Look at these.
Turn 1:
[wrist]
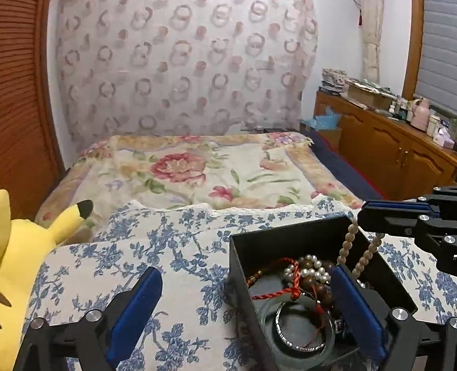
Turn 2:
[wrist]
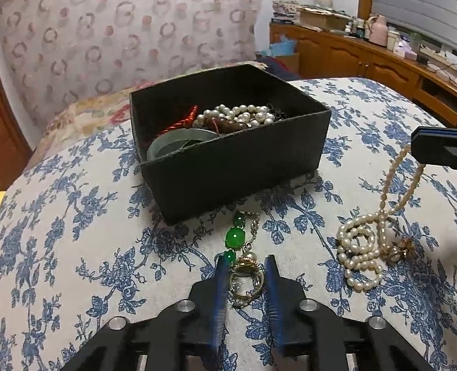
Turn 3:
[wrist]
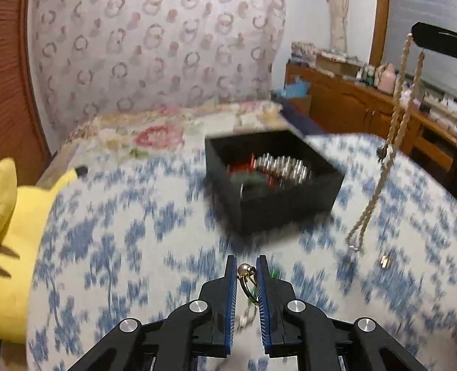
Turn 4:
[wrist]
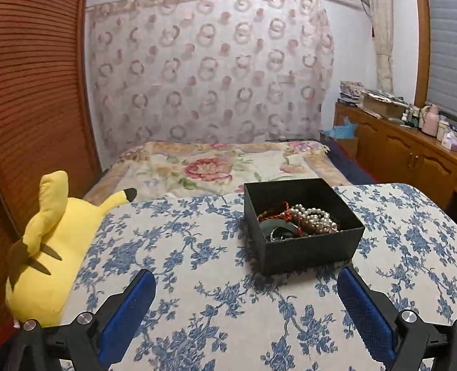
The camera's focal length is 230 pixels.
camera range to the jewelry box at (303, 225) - 29cm
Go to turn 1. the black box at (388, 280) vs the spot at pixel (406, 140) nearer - the black box at (388, 280)
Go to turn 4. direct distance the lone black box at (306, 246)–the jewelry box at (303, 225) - 6cm
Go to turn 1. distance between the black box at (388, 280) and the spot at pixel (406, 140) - 142cm
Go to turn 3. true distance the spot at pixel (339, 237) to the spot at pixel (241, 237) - 11cm
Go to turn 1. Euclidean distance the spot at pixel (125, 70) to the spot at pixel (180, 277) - 190cm
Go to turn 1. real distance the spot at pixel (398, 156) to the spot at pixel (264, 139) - 90cm
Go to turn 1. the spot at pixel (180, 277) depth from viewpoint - 22cm
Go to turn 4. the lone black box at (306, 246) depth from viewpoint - 23cm
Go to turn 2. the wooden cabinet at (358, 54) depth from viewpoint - 111cm
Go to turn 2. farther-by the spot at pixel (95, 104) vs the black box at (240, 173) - 91cm
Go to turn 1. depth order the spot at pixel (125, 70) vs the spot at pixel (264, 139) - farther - the spot at pixel (125, 70)
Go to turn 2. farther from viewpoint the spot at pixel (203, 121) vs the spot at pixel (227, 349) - the spot at pixel (203, 121)
